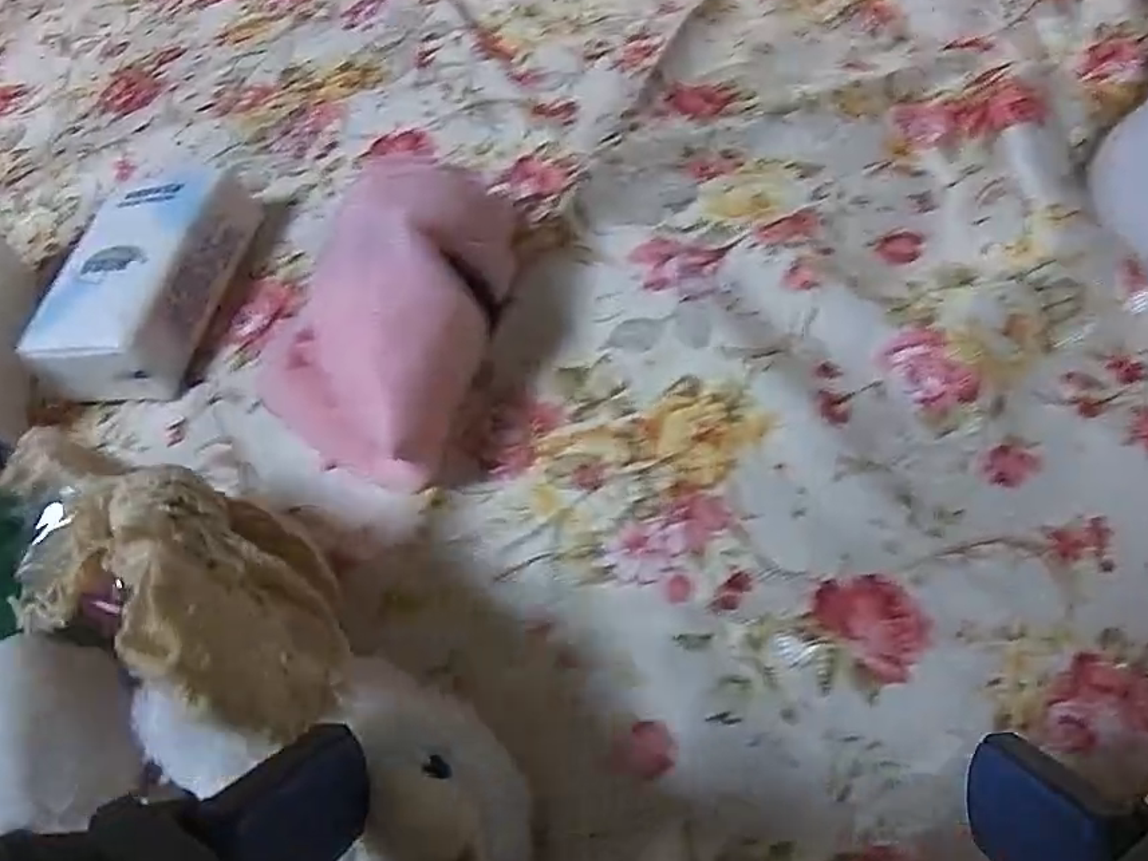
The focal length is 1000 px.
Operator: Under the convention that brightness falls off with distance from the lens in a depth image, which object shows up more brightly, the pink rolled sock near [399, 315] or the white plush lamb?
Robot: the white plush lamb
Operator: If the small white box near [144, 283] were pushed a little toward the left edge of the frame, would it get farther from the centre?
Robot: yes
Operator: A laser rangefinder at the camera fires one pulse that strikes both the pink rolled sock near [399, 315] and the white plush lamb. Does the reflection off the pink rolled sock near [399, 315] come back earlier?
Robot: no
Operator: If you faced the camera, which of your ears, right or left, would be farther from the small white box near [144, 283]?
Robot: left
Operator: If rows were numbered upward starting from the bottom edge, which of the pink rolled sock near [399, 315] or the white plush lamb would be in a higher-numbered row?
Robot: the pink rolled sock
